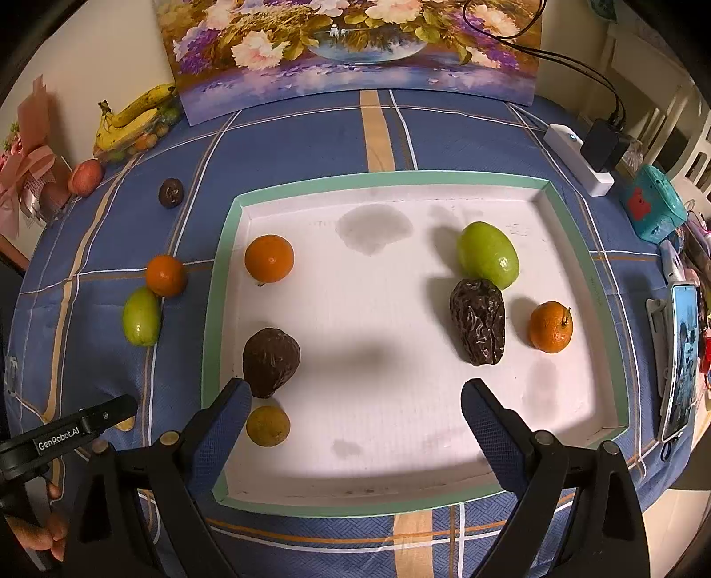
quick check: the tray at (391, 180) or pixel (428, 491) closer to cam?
Should be pixel (428, 491).
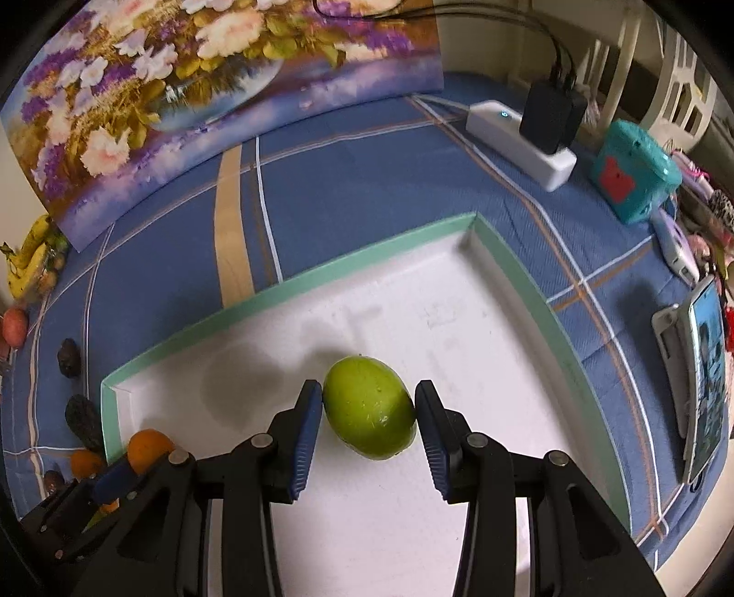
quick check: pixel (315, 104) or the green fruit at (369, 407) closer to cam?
Should be the green fruit at (369, 407).
